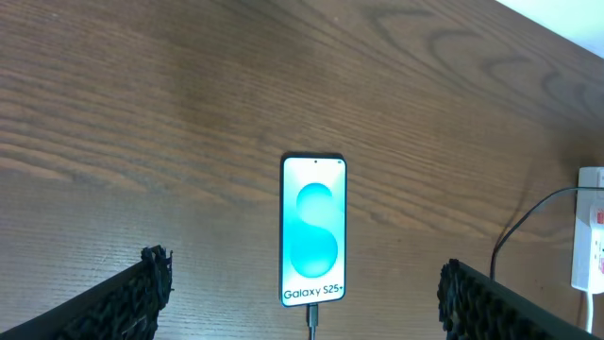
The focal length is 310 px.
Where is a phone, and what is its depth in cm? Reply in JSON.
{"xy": [313, 171], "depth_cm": 33.2}
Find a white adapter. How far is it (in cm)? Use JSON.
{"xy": [588, 253], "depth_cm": 49.4}
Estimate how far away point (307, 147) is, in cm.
33.9
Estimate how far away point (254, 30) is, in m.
0.32
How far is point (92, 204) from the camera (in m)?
0.26
